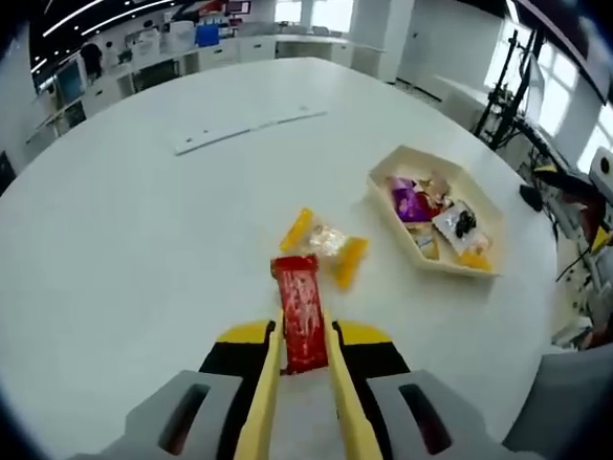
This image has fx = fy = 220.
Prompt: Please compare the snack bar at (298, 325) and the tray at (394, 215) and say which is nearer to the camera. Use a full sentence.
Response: The snack bar at (298, 325) and the tray at (394, 215) differ in depth, and the closer of them is the snack bar.

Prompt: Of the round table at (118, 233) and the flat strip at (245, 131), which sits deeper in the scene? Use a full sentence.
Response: Of the round table at (118, 233) and the flat strip at (245, 131), the one sitting further away is the flat strip.

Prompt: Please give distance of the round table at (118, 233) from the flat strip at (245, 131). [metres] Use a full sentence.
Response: The segment joining the round table at (118, 233) and the flat strip at (245, 131) has a length of 0.249 m.

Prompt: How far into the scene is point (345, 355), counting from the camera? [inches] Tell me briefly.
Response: Point (345, 355) is at a depth of 2.9 in.

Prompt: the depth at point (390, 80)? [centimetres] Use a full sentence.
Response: From where the picture was taken, point (390, 80) is about 335.7 cm away.

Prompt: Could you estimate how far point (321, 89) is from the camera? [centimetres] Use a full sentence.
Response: From the viewpoint of this photo, point (321, 89) is 49.9 cm away.

